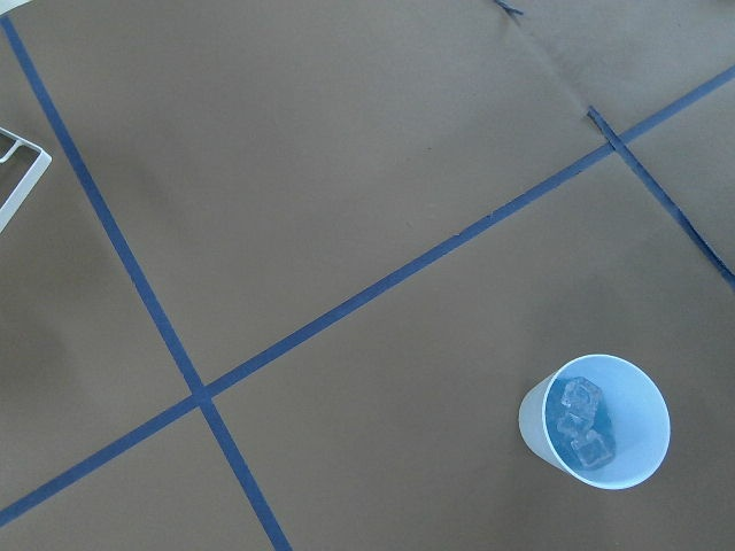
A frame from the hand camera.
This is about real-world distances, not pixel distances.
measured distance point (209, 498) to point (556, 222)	34.2 cm
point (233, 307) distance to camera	41.6 cm
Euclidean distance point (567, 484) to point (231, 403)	25.2 cm
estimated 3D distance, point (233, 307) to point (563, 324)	25.8 cm
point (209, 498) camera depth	37.8 cm
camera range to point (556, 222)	44.2 cm
